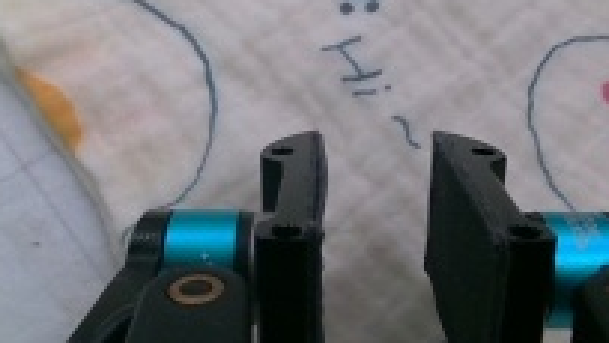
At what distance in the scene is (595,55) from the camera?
0.470 ft

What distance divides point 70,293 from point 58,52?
5.4cm

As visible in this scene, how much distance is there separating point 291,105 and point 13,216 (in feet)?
0.185

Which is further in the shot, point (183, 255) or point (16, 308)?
point (16, 308)

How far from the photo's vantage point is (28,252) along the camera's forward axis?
0.377 feet

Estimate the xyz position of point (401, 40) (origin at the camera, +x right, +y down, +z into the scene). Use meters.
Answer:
(0.022, -0.029, 0.143)

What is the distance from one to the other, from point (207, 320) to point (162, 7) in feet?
0.319

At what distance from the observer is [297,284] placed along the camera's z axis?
72 millimetres

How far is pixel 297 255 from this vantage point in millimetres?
72

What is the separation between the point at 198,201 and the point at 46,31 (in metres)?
0.056

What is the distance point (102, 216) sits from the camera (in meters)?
0.119

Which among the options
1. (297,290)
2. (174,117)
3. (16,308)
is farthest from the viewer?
(174,117)

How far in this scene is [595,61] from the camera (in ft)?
0.467

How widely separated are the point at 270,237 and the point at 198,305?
11mm

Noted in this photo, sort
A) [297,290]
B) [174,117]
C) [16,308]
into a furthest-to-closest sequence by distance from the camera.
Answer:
[174,117] → [16,308] → [297,290]

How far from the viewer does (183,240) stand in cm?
8.0

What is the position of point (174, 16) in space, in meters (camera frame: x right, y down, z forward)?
(-0.029, -0.034, 0.143)

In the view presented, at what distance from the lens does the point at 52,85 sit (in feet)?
0.436

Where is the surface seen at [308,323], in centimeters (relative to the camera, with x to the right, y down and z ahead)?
(0.1, 1.7, 7.4)

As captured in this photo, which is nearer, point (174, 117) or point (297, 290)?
point (297, 290)

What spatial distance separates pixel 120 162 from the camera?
12.4cm

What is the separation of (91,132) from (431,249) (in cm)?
6.9

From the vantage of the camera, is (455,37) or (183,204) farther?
(455,37)
